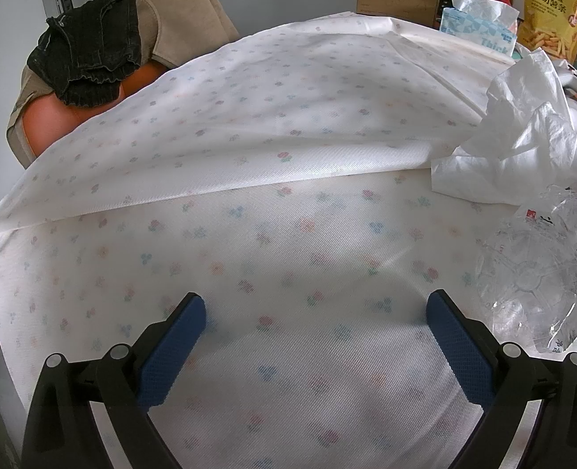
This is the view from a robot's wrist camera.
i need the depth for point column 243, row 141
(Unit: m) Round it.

Looks like 0.18 m.

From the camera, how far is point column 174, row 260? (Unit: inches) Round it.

Looks like 5 in.

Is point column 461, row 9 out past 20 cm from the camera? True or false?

True.

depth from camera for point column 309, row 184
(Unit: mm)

Roughly 154 mm.

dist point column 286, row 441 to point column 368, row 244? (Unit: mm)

100 mm or so.

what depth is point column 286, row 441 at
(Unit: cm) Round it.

That's 9 cm.

